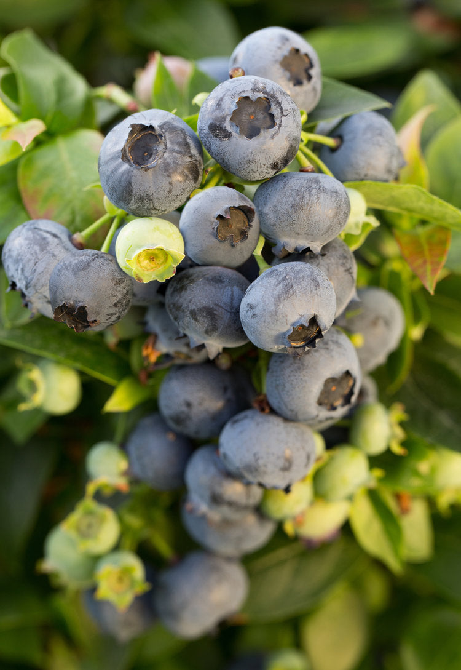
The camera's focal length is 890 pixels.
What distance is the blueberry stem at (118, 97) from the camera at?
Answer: About 0.172 m.
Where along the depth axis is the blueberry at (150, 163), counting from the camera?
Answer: About 0.127 m.
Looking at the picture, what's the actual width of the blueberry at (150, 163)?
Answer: About 0.015 m.
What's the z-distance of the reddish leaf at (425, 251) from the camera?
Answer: About 0.165 m.
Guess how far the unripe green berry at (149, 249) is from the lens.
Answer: About 0.127 m.
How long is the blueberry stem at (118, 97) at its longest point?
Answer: About 0.010 m.
